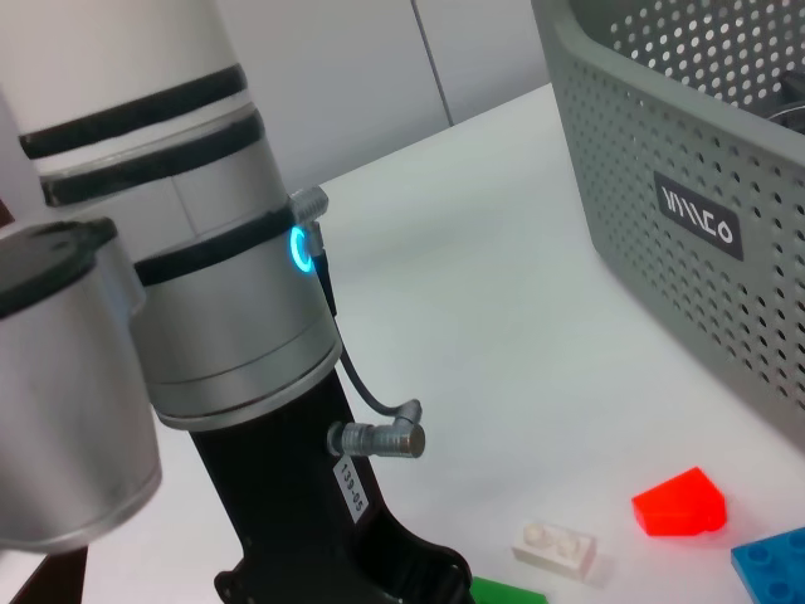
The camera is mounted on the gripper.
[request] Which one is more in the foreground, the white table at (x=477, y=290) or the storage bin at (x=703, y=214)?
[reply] storage bin
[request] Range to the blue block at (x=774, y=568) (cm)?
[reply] 28.0
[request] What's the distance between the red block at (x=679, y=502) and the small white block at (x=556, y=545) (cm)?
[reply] 5.3
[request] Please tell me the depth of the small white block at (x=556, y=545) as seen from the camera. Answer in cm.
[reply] 32.0
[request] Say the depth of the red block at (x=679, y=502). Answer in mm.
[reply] 307
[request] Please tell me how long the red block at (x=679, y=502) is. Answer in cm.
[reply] 3.4
